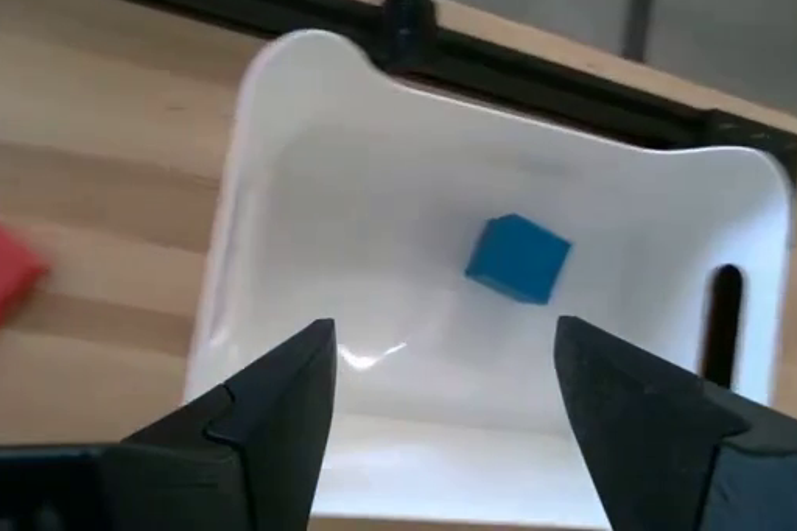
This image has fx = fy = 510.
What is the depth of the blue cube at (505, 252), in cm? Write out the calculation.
True span ≈ 4.0 cm
Edge pixels: (477, 240), (558, 276)
Apparent span = √((558 − 477)² + (276 − 240)²) = 89 px
Depth = focal length × true span ÷ apparent span = 510 × 4.0 ÷ 89 = 22.9 cm
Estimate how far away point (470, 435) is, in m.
0.232
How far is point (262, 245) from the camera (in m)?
0.223
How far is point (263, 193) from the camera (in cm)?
22.0
